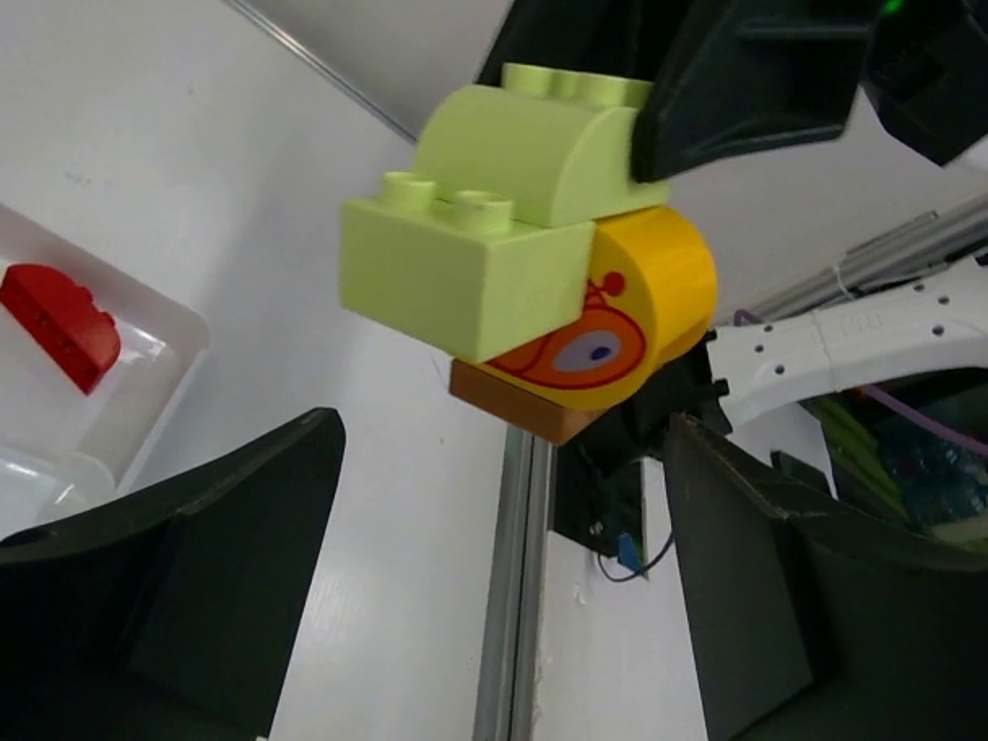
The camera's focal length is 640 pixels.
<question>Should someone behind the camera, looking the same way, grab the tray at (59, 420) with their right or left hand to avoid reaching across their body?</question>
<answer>Left.</answer>
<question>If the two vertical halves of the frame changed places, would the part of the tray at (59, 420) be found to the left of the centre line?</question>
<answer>No.</answer>
